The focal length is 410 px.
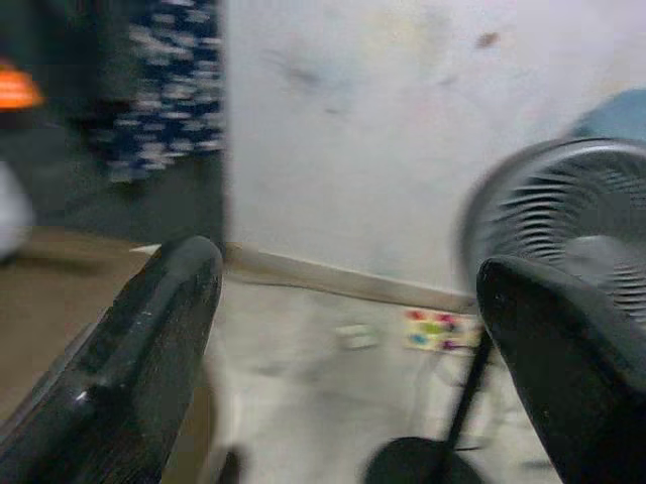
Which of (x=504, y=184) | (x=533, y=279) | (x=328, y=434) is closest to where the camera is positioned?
(x=533, y=279)

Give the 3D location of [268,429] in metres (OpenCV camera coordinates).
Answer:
(-0.134, 0.433, 0.958)

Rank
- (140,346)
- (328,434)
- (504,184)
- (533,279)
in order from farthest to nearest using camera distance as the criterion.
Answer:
1. (328,434)
2. (504,184)
3. (533,279)
4. (140,346)

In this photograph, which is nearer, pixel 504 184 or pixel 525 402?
pixel 525 402

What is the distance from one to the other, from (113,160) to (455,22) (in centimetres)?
88.0

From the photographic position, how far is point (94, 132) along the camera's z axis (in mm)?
819

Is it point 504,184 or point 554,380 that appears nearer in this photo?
point 554,380

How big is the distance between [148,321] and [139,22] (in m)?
0.957

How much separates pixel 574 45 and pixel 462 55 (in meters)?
0.259

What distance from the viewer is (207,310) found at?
92 millimetres

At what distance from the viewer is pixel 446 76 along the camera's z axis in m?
1.101

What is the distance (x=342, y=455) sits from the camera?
91.9 cm

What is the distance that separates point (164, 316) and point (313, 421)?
1006 mm

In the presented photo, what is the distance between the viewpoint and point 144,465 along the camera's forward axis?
66 millimetres

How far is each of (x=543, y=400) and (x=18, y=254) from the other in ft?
1.297

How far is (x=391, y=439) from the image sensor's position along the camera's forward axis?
96.1 cm

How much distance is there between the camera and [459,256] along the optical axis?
18.91 inches

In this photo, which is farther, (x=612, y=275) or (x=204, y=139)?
(x=204, y=139)

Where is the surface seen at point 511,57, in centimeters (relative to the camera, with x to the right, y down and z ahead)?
(47.0, -47.2, 104.4)

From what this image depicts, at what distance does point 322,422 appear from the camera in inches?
38.67

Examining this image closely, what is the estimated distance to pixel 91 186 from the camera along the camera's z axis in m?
0.848

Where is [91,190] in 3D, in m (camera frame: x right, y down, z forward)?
(-0.486, -0.109, 0.849)
